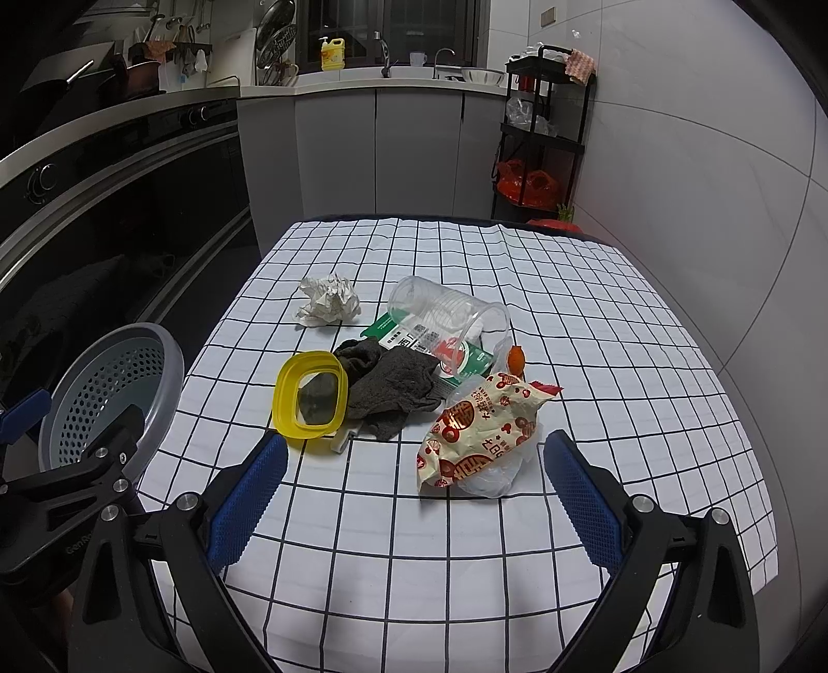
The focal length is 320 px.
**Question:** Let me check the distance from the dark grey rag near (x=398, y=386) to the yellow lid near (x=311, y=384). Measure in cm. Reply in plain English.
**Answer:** Looks like 7.8 cm.

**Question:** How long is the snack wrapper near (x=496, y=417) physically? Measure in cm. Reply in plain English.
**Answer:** It measures roughly 9.5 cm.

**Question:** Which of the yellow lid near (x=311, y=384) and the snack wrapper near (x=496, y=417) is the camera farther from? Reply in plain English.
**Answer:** The yellow lid.

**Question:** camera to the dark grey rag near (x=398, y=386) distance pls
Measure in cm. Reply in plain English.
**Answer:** It's roughly 26.1 cm from the lens.

